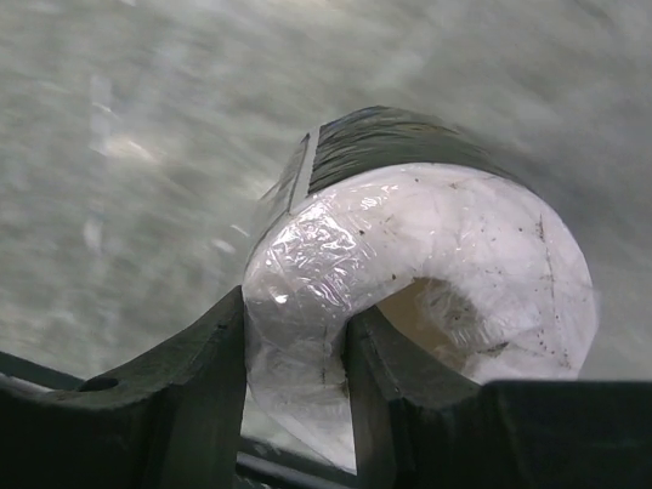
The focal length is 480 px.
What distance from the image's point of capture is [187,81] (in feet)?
0.826

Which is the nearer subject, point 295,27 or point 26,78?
point 295,27

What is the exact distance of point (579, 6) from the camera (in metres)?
0.210

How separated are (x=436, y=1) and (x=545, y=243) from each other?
5.61 inches

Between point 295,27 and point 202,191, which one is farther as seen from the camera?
point 202,191

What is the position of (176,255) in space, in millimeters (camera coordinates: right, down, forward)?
(-91, 7, 288)

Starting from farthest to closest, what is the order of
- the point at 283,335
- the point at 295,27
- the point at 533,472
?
the point at 295,27
the point at 283,335
the point at 533,472

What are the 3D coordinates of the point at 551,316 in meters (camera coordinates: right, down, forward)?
(0.062, 0.020, 0.133)

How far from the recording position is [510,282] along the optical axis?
5.16 inches

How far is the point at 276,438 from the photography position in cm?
32.2

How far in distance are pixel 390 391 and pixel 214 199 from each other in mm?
219

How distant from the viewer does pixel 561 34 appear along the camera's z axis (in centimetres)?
21.5

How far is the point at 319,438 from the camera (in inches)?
5.74

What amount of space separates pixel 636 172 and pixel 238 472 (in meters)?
0.308

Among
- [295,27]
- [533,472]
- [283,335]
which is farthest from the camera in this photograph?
[295,27]

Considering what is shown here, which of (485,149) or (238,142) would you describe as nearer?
(485,149)

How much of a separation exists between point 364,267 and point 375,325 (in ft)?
0.074

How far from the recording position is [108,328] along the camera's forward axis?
31.7cm

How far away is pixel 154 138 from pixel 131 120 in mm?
17

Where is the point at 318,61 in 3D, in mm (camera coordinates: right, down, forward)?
(-4, -91, 237)

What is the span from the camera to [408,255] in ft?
0.417

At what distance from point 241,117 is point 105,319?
0.169 metres

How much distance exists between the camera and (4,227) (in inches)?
12.02
